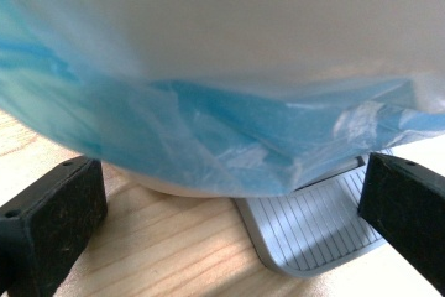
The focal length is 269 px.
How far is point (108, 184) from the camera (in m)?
0.104
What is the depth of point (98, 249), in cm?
9.2
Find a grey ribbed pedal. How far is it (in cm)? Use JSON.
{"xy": [319, 228], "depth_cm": 8.8}
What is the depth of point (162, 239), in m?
0.096
